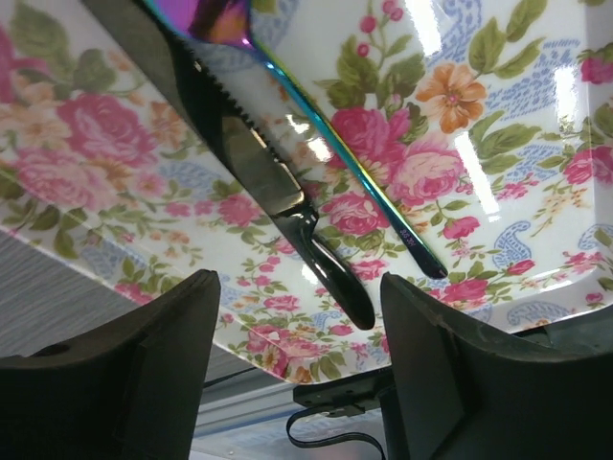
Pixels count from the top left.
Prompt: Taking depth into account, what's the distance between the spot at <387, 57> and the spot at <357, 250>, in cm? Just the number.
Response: 9.1

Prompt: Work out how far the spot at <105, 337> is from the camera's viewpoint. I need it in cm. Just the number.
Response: 8.2

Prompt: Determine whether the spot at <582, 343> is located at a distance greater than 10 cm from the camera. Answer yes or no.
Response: Yes

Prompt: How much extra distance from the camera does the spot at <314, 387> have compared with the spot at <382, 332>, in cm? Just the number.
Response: 7.0

